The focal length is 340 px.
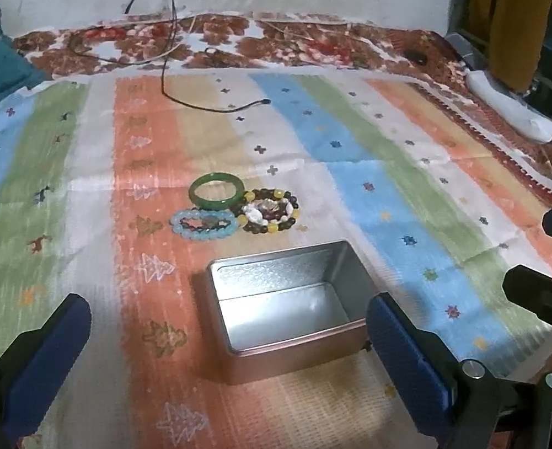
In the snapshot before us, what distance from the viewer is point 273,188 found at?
47.1cm

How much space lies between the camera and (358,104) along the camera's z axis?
0.745 meters

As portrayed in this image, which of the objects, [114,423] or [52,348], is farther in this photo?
[114,423]

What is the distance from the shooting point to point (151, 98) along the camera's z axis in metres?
0.605

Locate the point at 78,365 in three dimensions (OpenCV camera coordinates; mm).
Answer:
(-168, 129, 242)

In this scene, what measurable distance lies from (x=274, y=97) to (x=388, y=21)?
2.778 ft

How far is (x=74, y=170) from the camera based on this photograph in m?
0.419

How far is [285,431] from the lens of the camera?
24.2 centimetres

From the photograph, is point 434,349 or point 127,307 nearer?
point 434,349

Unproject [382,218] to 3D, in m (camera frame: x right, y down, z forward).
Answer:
(0.151, -0.007, 0.465)

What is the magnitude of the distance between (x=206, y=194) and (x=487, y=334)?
0.406 m

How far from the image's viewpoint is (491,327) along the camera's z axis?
1.132 feet

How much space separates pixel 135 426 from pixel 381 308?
0.733 ft

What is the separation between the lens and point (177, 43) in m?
0.822

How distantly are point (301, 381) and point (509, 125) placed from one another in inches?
41.72

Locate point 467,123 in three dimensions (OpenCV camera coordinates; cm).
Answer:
(55.3, -26.9, 82.1)

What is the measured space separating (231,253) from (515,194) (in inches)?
24.22

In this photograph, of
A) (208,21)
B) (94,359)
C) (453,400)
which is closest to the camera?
(453,400)

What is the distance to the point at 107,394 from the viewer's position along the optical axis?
0.230 m

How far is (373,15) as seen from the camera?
110.4cm

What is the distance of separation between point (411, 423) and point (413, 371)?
234 mm

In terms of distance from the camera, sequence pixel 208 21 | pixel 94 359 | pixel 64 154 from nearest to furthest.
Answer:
pixel 94 359 < pixel 64 154 < pixel 208 21

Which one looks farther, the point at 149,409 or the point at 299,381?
the point at 299,381
